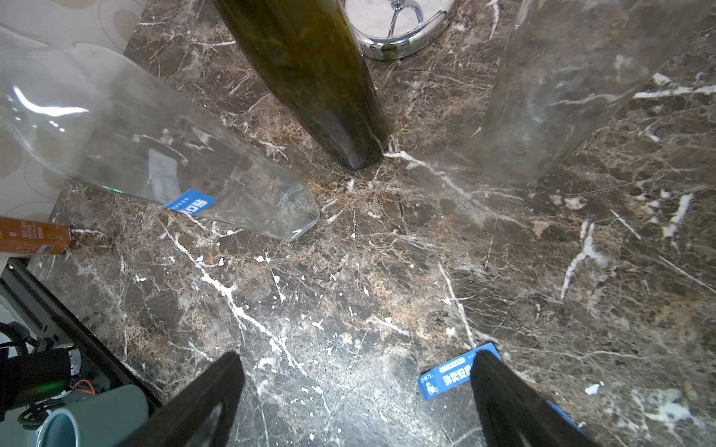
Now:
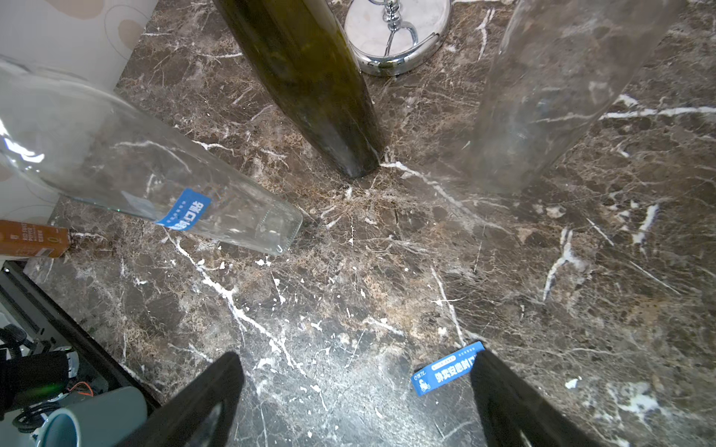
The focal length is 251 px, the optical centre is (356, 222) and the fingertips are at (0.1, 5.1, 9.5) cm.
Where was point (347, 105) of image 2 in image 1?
[348, 91]
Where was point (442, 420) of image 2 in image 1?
[450, 425]
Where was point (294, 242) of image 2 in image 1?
[294, 238]
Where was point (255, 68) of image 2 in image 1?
[248, 55]
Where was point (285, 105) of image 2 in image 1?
[281, 92]
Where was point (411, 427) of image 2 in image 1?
[418, 432]
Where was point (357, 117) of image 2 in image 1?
[359, 104]
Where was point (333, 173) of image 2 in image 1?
[334, 165]
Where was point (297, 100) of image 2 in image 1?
[294, 87]
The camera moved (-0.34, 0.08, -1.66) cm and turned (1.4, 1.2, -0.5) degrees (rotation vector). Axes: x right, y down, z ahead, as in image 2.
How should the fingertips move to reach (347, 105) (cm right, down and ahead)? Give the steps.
Match in image 1: (348, 91)
Lens distortion: small
Corrected for the turn = (348, 91) rotated by (-1.4, -1.2, 0.5) degrees = (344, 99)
Disparity in y = 99 − 105 = -6 px, too small to triangulate
Depth by eye ≈ 20.6 cm
Right of the camera ≈ -0.7 cm
Down from the camera ≈ -8.9 cm
Offset = (right, down, depth) − fingertips = (-0.7, -8.9, 20.6) − (0.1, 5.1, 9.5) = (-0.8, -14.0, 11.1) cm
Between the fingers? no
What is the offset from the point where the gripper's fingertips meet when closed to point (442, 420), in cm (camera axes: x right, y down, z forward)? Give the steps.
Match in image 1: (450, 425)
Lens distortion: small
Corrected for the turn = (450, 425) rotated by (-1.4, -1.2, 0.5) degrees = (444, 435)
Disparity in y = 435 − 420 = 15 px
Pixels from centre = 435 − 222 = 213 px
Depth = (focal length × move down − pixels from centre × move ahead) ÷ disparity = (251 × 0.08 − 213 × (-1.66)) ÷ 15 = (20.08 − (-353.58)) ÷ 15 = 373.66 ÷ 15 = 24.9 cm
Right of the camera ≈ 8.5 cm
Down from the camera ≈ 18.4 cm
Offset = (right, down, depth) − fingertips = (8.5, 18.4, 24.9) − (0.1, 5.1, 9.5) = (8.4, 13.3, 15.4) cm
Between the fingers? no
